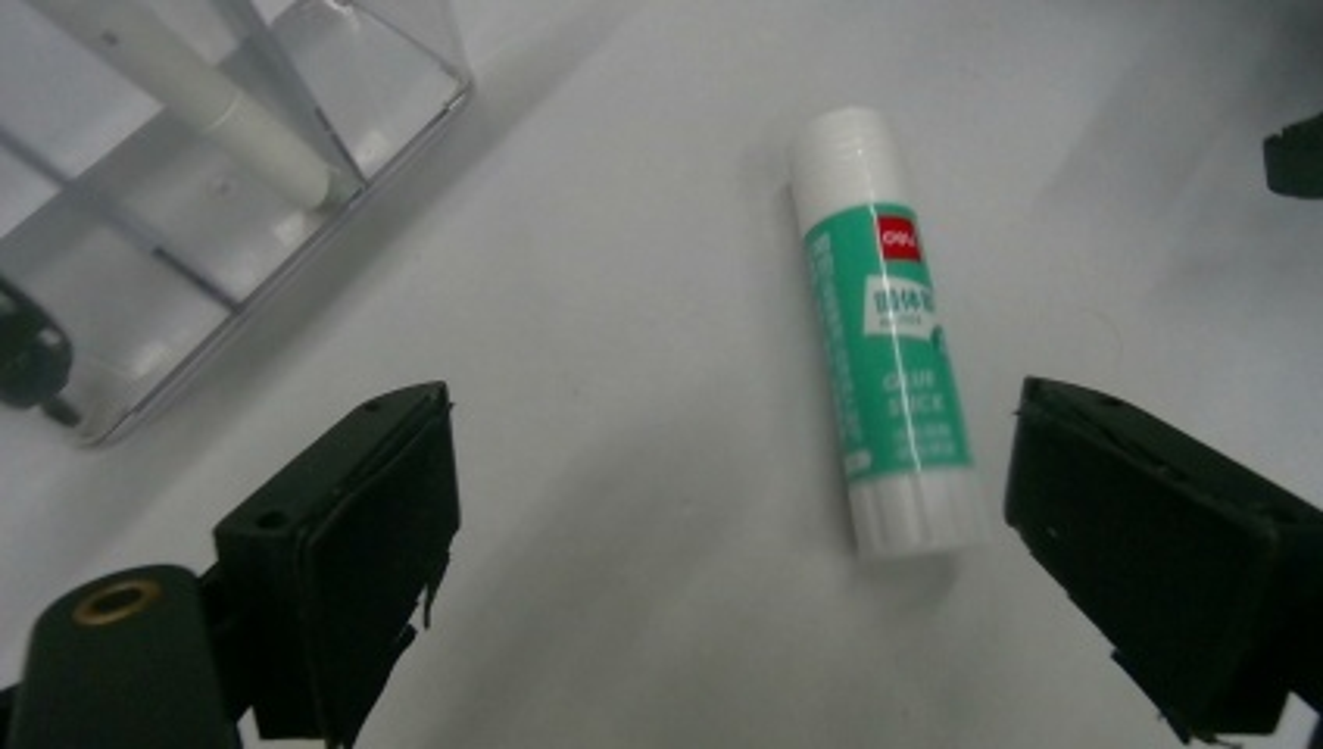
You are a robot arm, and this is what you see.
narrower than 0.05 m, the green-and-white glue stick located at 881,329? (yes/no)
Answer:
Yes.
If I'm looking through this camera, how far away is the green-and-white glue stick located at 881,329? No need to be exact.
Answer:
Roughly 14 cm.
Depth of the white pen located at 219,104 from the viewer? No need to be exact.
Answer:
Roughly 12 cm.
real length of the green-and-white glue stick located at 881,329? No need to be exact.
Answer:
Roughly 10 cm.
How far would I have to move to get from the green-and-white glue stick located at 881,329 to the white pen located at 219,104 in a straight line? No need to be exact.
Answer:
Roughly 13 cm.
